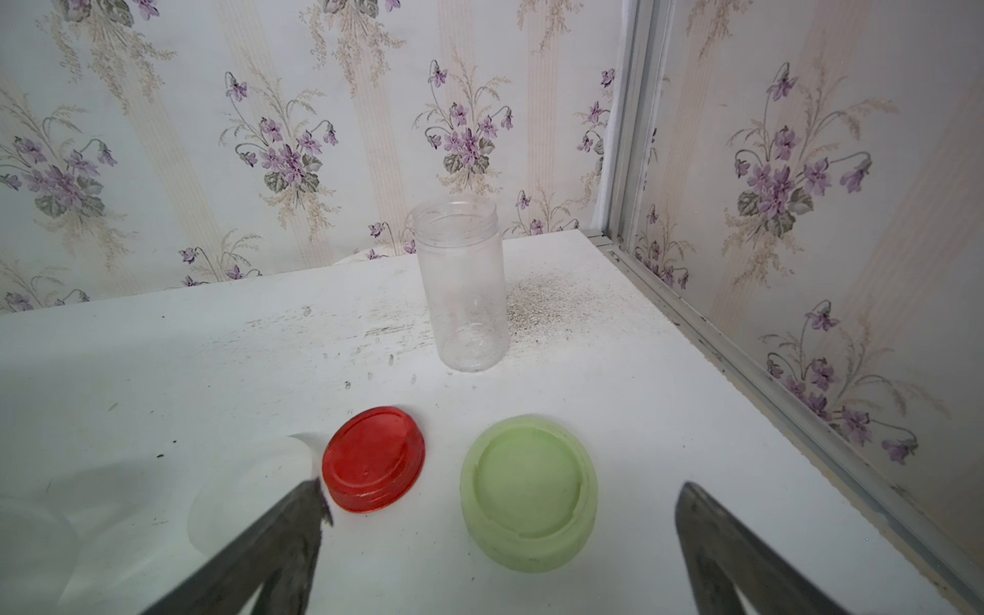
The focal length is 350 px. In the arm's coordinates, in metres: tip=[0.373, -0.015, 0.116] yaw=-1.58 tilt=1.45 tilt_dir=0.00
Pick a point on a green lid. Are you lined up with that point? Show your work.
Green lid: at (529, 493)
Spot straight below the gripper: below the image
Gap right in the image ~ 0.013 m
Gap up in the image ~ 0.061 m
Image right, in the arm's axes = (cos(yaw), sin(yaw)) = (cos(-1.58), sin(-1.58)) = (-0.009, -1.000)
Image up, in the arm's axes = (-sin(yaw), cos(yaw)) = (1.000, -0.009)
Move = gap right * image right + gap up * image up = 0.013 * (-0.009, -1.000) + 0.061 * (1.000, -0.009) = (0.061, -0.014) m
New position = tip + move = (0.373, -0.015) + (0.061, -0.014) = (0.434, -0.029) m
Length of the move = sqrt(0.061**2 + (-0.014)**2) = 0.063 m
Lined up (within 0.02 m)? 0.063 >= 0.02, so no
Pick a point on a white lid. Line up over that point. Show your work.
White lid: at (250, 495)
Spot straight below the gripper: below the image
Gap right in the image ~ -0.159 m
Gap up in the image ~ 0.065 m
Image right, in the arm's axes = (cos(yaw), sin(yaw)) = (cos(-1.58), sin(-1.58)) = (-0.009, -1.000)
Image up, in the arm's axes = (-sin(yaw), cos(yaw)) = (1.000, -0.009)
Move = gap right * image right + gap up * image up = -0.159 * (-0.009, -1.000) + 0.065 * (1.000, -0.009) = (0.066, 0.158) m
New position = tip + move = (0.373, -0.015) + (0.066, 0.158) = (0.439, 0.143) m
Length of the move = sqrt(0.066**2 + 0.158**2) = 0.171 m
Lined up before moving (within 0.02 m)? 0.171 >= 0.02, so no
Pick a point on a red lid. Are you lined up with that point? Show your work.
Red lid: at (374, 458)
Spot straight below the gripper: below the image
Gap right in the image ~ -0.082 m
Gap up in the image ~ 0.079 m
Image right, in the arm's axes = (cos(yaw), sin(yaw)) = (cos(-1.58), sin(-1.58)) = (-0.009, -1.000)
Image up, in the arm's axes = (-sin(yaw), cos(yaw)) = (1.000, -0.009)
Move = gap right * image right + gap up * image up = -0.082 * (-0.009, -1.000) + 0.079 * (1.000, -0.009) = (0.080, 0.081) m
New position = tip + move = (0.373, -0.015) + (0.080, 0.081) = (0.453, 0.066) m
Length of the move = sqrt(0.080**2 + 0.081**2) = 0.114 m
Lined up (within 0.02 m)? 0.114 >= 0.02, so no
